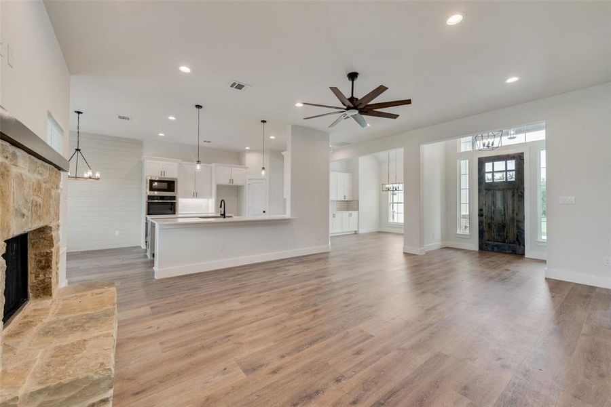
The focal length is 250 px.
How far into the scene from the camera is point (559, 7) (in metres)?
2.19

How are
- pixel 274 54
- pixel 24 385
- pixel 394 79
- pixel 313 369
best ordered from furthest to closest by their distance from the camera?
1. pixel 394 79
2. pixel 274 54
3. pixel 313 369
4. pixel 24 385

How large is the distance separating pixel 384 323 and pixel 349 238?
6207mm

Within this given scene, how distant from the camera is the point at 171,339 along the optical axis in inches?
89.7

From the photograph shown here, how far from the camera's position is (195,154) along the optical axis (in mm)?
7738

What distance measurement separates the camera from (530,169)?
5.64 meters

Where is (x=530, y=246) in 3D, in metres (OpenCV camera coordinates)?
(5.02, 0.96, 5.62)

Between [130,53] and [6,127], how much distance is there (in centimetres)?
237

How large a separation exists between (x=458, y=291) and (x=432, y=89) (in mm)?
2952

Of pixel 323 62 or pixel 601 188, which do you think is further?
pixel 601 188

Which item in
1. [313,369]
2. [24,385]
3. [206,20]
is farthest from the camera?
[206,20]

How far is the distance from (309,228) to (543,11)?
4.77 metres

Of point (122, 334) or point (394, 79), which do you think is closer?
point (122, 334)

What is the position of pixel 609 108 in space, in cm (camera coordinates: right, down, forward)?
(429, -135, 356)

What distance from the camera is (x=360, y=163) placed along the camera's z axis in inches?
406

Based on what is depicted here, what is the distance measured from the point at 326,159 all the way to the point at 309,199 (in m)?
1.11

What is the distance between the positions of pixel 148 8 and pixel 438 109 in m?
4.49

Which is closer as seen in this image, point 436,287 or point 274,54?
point 274,54

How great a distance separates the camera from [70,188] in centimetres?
604

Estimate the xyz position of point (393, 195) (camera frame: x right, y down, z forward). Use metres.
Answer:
(3.69, -0.33, 10.58)

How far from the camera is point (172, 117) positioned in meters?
5.09

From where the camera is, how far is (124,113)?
4855mm

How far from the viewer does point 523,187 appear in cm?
579
